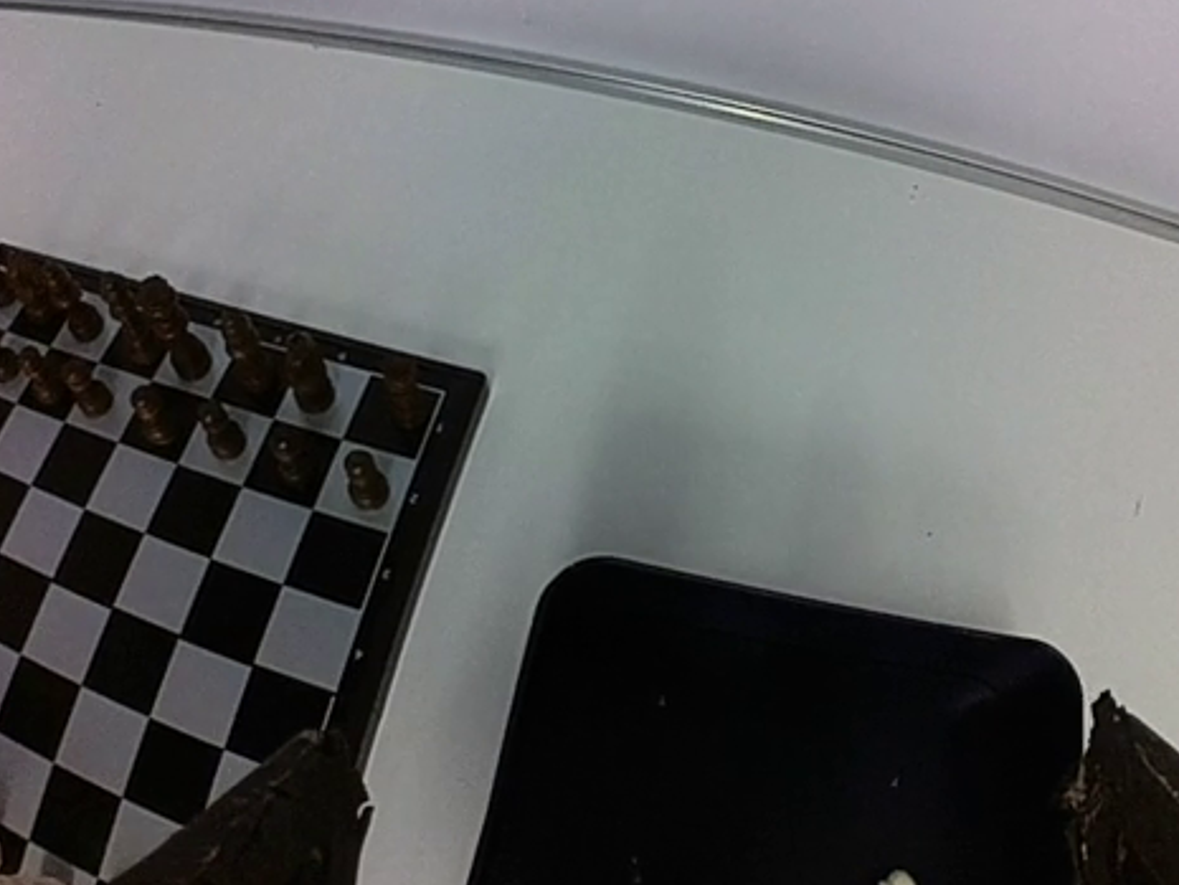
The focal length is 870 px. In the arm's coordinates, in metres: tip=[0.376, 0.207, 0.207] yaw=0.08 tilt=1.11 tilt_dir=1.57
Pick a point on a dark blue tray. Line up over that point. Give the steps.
Dark blue tray: pixel (764, 723)
Where the gripper would land: (623, 862)
Gap right in the picture ≈ 0.050 m
Gap up in the picture ≈ 0.051 m
Picture right, in the arm's axes = (cos(yaw), sin(yaw)) = (cos(0.08), sin(0.08)) = (0.997, 0.080)
Picture up, in the arm's axes = (-sin(yaw), cos(yaw)) = (-0.080, 0.997)
Move = gap right × picture right + gap up × picture up = 0.050 × (0.997, 0.080) + 0.051 × (-0.080, 0.997) = (0.046, 0.055) m
Goal = tip + move = (0.376, 0.207) + (0.046, 0.055) = (0.422, 0.262) m
Length of the move = √(0.046² + 0.055²) = 0.072 m
Lined up already (within 0.02 m)? 0.072 ≥ 0.02, so no
